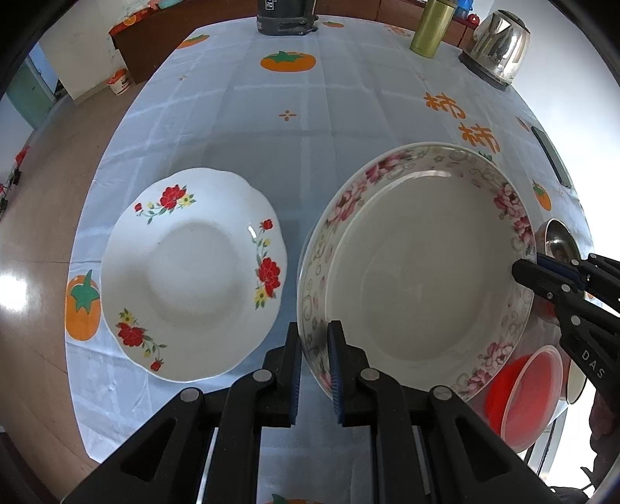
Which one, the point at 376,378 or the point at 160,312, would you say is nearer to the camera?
the point at 376,378

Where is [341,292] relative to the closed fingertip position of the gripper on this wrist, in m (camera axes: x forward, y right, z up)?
(0.006, 0.017, 0.020)

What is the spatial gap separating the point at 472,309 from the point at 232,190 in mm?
214

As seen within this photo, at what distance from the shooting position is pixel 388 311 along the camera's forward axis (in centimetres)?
14.3

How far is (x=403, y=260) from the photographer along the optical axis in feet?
0.467

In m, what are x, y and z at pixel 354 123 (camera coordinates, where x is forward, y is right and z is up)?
(0.242, 0.049, 0.169)

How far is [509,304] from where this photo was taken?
0.446ft

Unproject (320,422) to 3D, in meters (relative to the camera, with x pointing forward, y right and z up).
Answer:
(0.166, 0.006, -0.128)

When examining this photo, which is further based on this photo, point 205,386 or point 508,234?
point 205,386

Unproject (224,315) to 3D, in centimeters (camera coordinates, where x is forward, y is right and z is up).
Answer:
(18.0, -7.1, -3.9)

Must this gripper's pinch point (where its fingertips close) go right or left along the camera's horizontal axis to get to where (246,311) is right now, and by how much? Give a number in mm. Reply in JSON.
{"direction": "left", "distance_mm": 49}

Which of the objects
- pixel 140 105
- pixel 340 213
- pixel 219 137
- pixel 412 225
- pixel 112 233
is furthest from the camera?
pixel 140 105

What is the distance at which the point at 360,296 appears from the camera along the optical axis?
0.140m

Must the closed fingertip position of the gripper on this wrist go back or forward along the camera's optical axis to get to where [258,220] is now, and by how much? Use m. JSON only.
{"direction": "forward", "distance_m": 0.049}

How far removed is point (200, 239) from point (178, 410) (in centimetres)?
16.8

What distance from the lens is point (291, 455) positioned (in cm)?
15.7

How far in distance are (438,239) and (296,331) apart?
11.0cm

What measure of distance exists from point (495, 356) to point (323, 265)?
0.152 meters

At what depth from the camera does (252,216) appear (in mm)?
183

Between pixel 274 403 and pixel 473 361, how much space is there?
15.6cm

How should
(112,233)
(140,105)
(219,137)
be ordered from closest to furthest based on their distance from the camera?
(112,233)
(219,137)
(140,105)

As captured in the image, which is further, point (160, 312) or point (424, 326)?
point (160, 312)

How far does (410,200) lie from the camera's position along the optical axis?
0.445 feet

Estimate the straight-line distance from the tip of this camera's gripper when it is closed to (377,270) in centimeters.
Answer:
5.2

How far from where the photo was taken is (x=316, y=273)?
0.122m

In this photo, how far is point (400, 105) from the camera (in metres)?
0.259

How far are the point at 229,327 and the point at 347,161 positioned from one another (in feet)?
0.627
